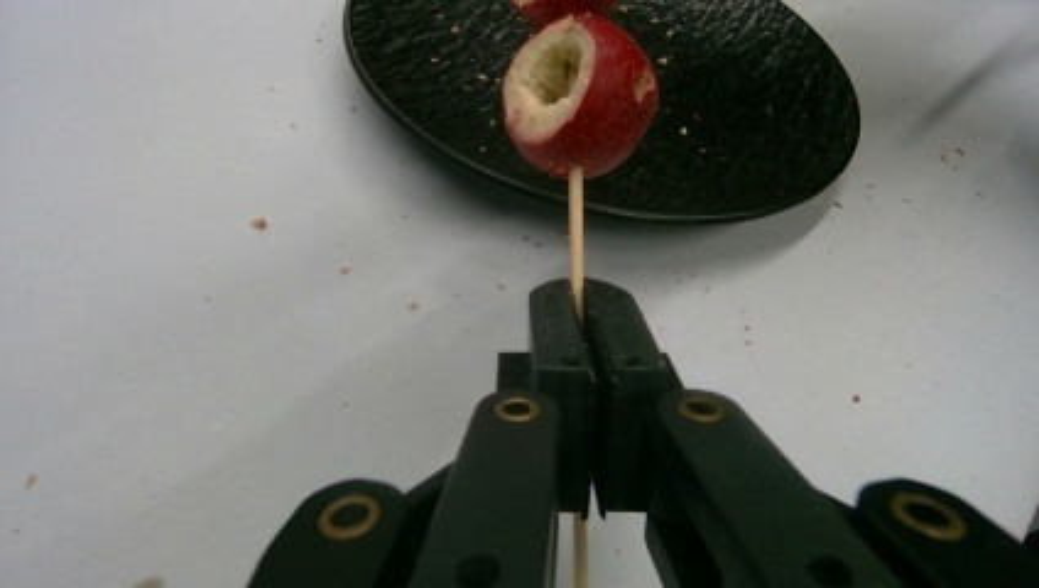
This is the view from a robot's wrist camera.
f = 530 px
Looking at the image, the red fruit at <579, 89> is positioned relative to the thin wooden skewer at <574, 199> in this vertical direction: up.
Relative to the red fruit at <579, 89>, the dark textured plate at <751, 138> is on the right in the image.
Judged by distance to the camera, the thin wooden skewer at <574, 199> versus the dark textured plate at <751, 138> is closer.
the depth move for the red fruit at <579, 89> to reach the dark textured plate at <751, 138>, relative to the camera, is farther
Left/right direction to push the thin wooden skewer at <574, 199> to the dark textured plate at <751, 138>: right.
